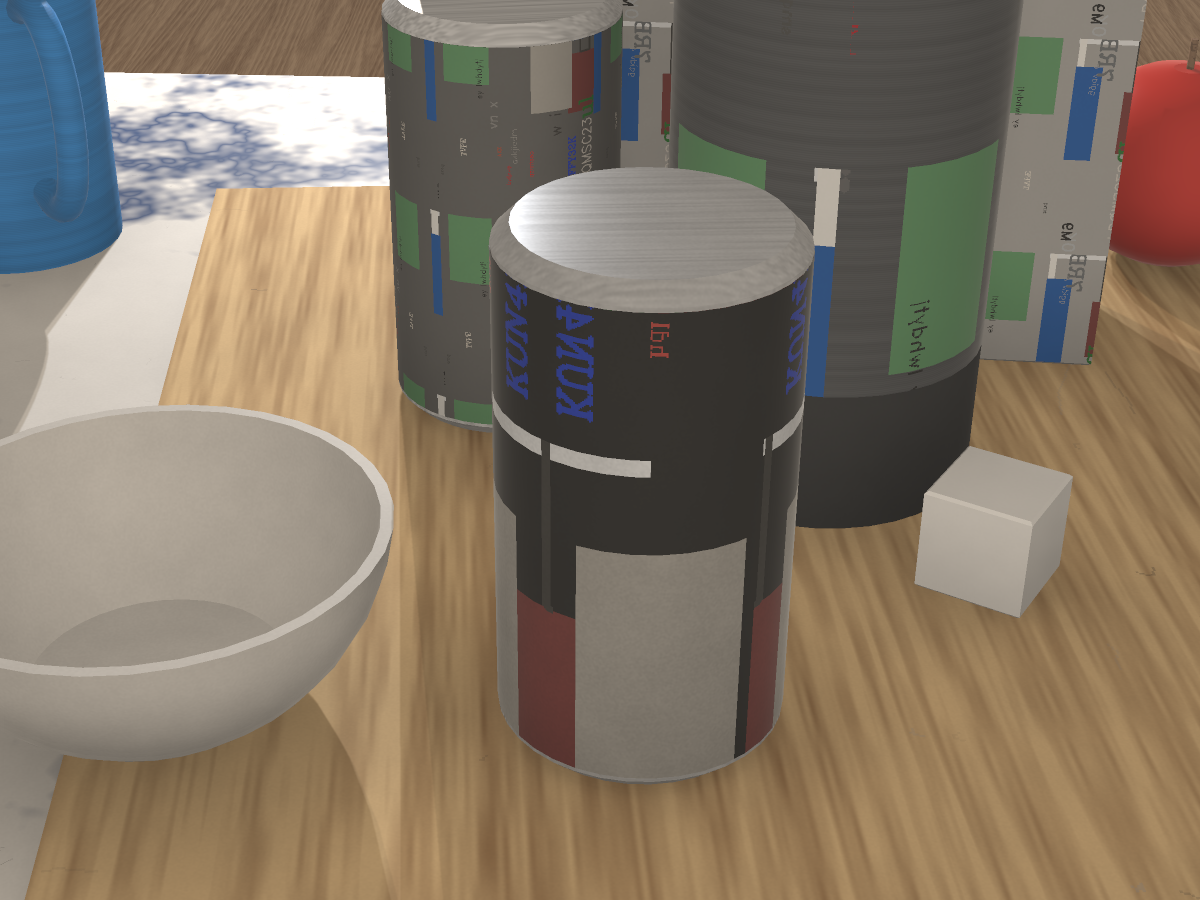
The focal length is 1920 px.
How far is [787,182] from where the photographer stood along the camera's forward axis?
0.472 meters

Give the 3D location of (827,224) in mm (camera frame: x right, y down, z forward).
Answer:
(56, -56, 474)

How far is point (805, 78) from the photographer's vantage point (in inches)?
18.01

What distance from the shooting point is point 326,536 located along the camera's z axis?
0.466 m

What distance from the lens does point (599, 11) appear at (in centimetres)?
51.5

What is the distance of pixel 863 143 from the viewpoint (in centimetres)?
46.3

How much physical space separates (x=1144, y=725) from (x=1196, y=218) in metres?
0.244

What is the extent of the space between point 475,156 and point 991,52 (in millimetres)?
138

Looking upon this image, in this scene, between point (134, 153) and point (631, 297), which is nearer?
point (631, 297)

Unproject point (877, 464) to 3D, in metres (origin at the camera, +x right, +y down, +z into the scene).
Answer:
(0.073, 0.004, 0.510)

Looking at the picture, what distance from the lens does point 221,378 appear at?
589 mm

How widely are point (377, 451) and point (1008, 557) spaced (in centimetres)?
18.3

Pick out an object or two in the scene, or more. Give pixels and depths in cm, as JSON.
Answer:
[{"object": "block", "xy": [992, 530], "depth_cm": 47.4}, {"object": "bowl", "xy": [178, 575], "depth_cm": 47.9}]

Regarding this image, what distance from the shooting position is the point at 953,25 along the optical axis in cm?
45.4

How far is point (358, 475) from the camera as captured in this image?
45.5 centimetres

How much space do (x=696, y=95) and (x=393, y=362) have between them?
160 mm

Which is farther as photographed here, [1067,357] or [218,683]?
[1067,357]

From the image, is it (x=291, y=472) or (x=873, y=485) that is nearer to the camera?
(x=291, y=472)
